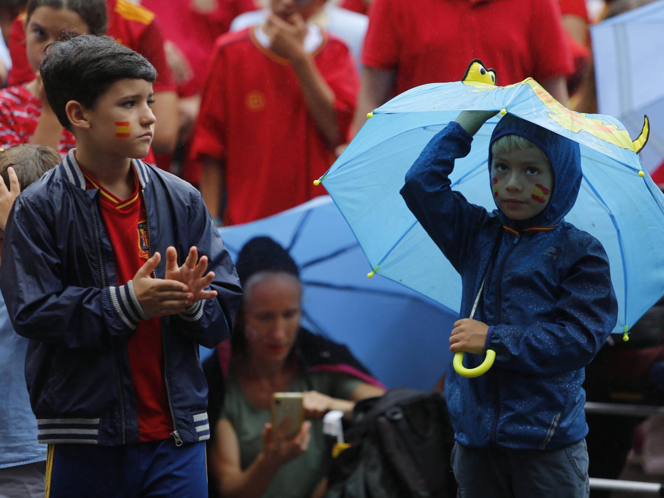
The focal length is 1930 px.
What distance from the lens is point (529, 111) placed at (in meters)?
4.72

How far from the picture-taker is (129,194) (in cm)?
512

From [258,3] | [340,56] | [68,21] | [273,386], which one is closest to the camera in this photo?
[68,21]

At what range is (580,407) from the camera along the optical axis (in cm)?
512

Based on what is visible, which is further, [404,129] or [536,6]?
[536,6]

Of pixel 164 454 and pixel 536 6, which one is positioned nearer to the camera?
pixel 164 454

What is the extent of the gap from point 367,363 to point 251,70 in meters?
1.89

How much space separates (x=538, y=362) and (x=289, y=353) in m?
3.37

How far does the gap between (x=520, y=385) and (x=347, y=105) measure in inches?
180

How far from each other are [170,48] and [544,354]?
624 centimetres

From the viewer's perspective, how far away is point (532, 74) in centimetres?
847

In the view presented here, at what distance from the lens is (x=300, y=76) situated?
9181mm

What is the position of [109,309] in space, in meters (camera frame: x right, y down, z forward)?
(-0.54, 0.15, 4.68)

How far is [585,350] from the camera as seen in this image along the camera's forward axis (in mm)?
4871

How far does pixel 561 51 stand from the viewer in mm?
8408

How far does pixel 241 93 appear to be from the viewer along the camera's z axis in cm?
943

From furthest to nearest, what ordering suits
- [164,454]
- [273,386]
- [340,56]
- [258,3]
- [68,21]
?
1. [258,3]
2. [340,56]
3. [273,386]
4. [68,21]
5. [164,454]

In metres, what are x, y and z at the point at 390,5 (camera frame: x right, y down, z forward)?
(0.26, -1.07, 8.51)

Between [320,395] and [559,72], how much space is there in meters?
1.80

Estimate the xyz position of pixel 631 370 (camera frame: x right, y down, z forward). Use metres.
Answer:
(1.25, 0.51, 8.06)

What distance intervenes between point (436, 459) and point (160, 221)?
2543mm

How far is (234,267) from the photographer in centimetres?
532
